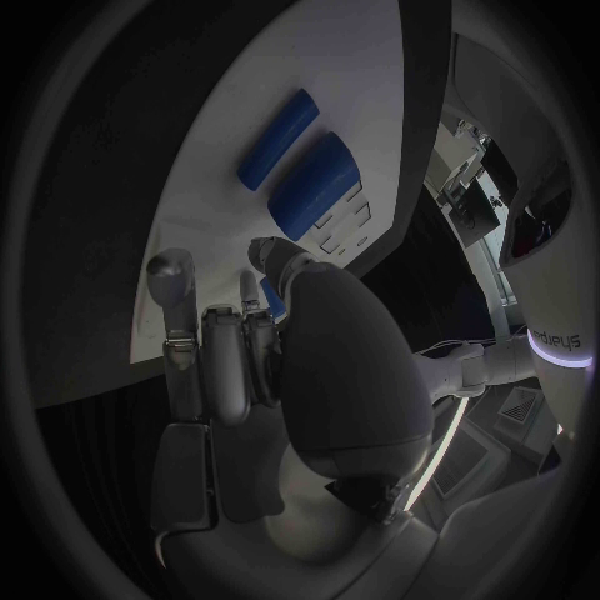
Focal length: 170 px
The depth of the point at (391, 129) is 0.110m.
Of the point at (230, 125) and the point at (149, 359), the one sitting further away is the point at (149, 359).
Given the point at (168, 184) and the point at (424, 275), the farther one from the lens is the point at (424, 275).
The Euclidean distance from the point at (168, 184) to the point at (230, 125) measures 0.044m.
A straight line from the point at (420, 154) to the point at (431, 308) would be 1.334m long.
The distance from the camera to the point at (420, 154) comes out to 0.159m.
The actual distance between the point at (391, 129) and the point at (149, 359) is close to 0.394m.
